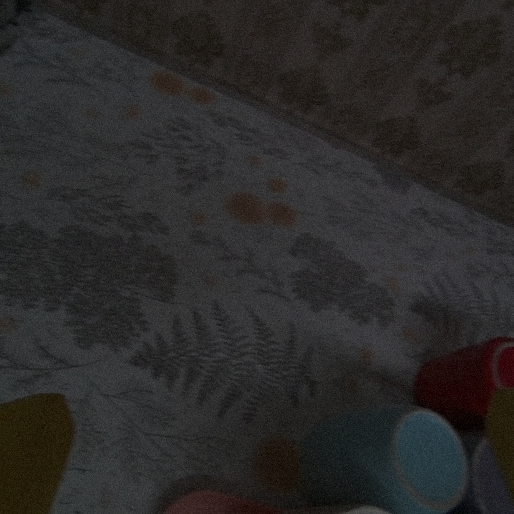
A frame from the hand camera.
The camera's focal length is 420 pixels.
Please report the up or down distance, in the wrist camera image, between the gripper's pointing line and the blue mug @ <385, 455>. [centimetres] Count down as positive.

+14.2

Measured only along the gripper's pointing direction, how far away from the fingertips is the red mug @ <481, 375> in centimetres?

19.0

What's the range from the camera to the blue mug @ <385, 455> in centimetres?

24.6

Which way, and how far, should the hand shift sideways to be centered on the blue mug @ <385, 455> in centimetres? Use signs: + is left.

-6.6

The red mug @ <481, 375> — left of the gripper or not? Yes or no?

No

